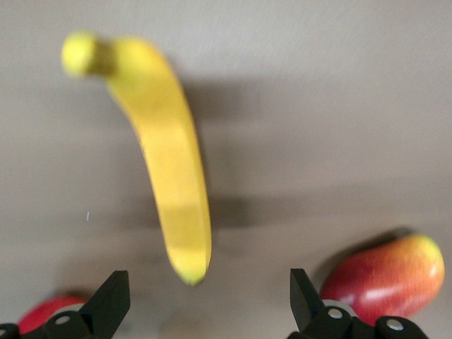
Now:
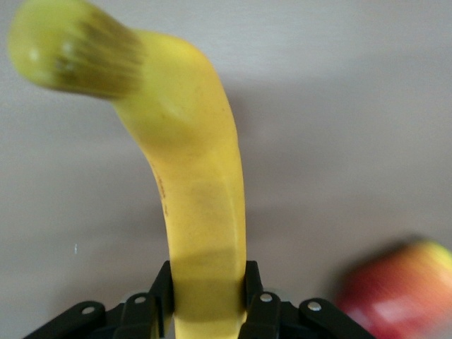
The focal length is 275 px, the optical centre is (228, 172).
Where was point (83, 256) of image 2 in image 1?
[94, 230]
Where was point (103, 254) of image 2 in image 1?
[114, 229]
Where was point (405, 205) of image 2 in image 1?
[405, 205]
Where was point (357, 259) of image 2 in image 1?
[355, 253]
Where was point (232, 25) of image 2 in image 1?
[261, 18]
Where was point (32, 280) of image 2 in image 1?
[42, 249]
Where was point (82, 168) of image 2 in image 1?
[103, 143]
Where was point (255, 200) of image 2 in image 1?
[265, 188]
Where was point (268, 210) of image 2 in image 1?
[276, 199]
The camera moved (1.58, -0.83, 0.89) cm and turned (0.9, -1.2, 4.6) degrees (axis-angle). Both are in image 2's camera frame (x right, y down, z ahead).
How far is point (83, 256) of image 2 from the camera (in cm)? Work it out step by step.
Match in image 1: (94, 230)
Lens distortion: small
With the camera's turn undone = (94, 230) rotated by (-0.9, 1.2, -4.6) degrees = (106, 244)
Shift in x = 106 - 83 = 23 px
Pixels from centre = 106 - 228 = -122 px
Depth = (focal length * move right - pixels from centre * move ahead) / shift = (275 * 1.58 - (-122) * 0.89) / 23 = (434.5 - (-108.58)) / 23 = 543.08 / 23 = 23.6 cm
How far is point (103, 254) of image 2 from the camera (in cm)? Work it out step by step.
Match in image 1: (114, 229)
Lens distortion: small
With the camera's turn undone = (114, 229) rotated by (-0.9, 1.2, -4.6) degrees = (125, 242)
Shift in x = 125 - 103 = 22 px
Pixels from centre = 125 - 228 = -103 px
Depth = (focal length * move right - pixels from centre * move ahead) / shift = (275 * 1.58 - (-103) * 0.89) / 22 = (434.5 - (-91.67)) / 22 = 526.17 / 22 = 23.9 cm
